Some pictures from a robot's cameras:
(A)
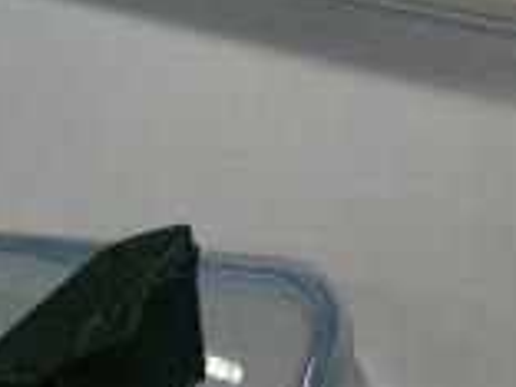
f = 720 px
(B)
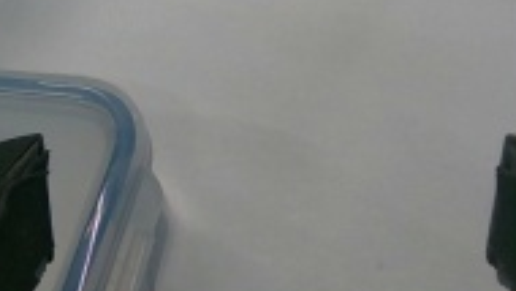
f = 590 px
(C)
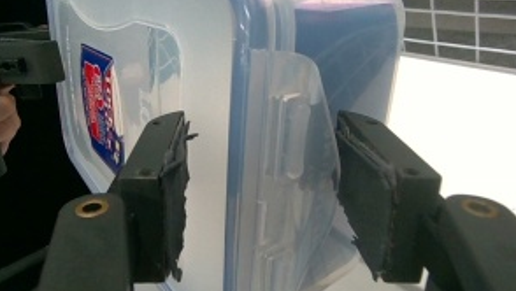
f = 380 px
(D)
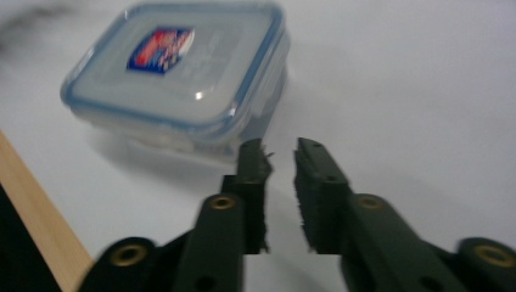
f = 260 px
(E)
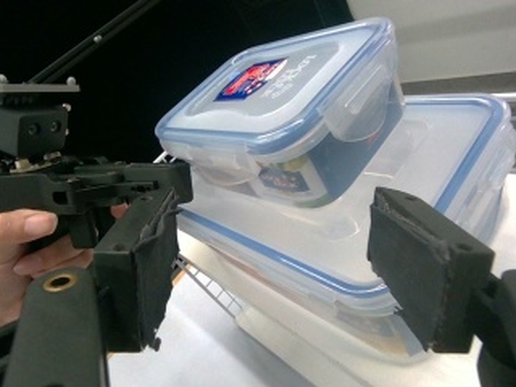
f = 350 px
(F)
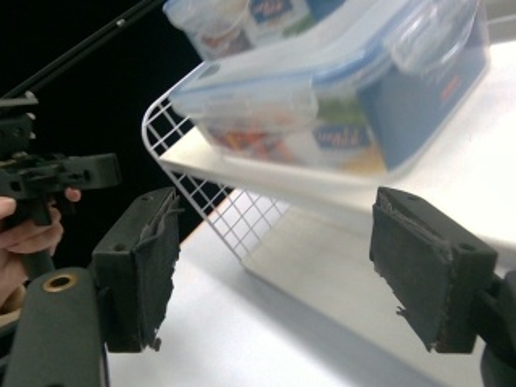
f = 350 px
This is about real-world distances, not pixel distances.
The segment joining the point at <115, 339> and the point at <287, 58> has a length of 5.7 inches.
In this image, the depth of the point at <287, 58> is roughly 6.7 inches.
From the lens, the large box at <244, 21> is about 7.5 inches away.
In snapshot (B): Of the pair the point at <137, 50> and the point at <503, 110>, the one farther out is the point at <137, 50>.
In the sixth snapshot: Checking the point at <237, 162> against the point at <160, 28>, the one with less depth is the point at <237, 162>.
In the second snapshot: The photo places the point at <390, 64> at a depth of 7.5 inches.
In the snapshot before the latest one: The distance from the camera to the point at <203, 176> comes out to 9.3 inches.
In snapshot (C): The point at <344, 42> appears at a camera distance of 3.7 inches.
